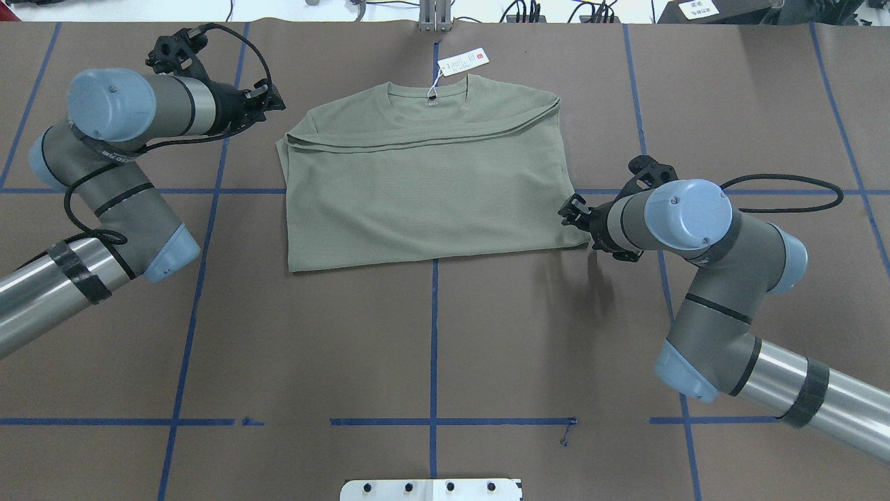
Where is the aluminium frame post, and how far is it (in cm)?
(434, 15), 99.1 cm
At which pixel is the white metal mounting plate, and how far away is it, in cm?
(471, 489), 70.8 cm
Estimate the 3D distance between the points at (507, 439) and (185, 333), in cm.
54.8
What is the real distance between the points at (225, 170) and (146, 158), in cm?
15.7
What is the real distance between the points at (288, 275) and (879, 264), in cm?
103.6
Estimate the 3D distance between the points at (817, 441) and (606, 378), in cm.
33.3
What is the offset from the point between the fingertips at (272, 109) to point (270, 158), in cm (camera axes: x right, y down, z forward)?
-3.8, 6.5, 9.6
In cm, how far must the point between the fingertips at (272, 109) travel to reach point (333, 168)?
14.1
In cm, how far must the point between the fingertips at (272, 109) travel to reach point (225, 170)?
16.5
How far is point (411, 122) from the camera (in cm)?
94.1
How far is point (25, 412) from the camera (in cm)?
75.3
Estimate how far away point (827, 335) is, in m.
0.82
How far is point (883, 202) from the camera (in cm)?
90.1
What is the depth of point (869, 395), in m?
0.50
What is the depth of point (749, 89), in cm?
98.6
